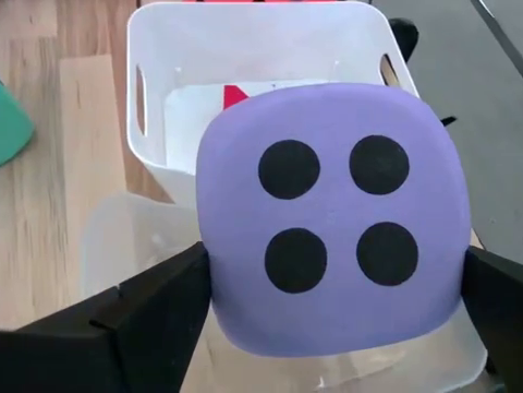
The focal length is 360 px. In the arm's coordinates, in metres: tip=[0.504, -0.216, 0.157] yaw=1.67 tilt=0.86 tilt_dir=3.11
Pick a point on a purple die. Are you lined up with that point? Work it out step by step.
Purple die: at (330, 218)
Spot straight below the gripper: (339, 258)
Gap right in the picture ≈ -0.006 m
Gap up in the picture ≈ 0.006 m
Picture right, in the arm's axes = (cos(yaw), sin(yaw)) = (cos(1.67), sin(1.67)) = (-0.099, 0.995)
Picture up, in the arm's axes = (-sin(yaw), cos(yaw)) = (-0.995, -0.099)
Move = gap right · picture right + gap up · picture up = -0.006 · (-0.099, 0.995) + 0.006 · (-0.995, -0.099) = (-0.005, -0.007) m
New position = tip + move = (0.504, -0.216) + (-0.005, -0.007) = (0.499, -0.223) m
Distance to move = √((-0.005)² + (-0.007)²) = 0.009 m
Lined up (within 0.02 m)? 0.009 < 0.02, so yes
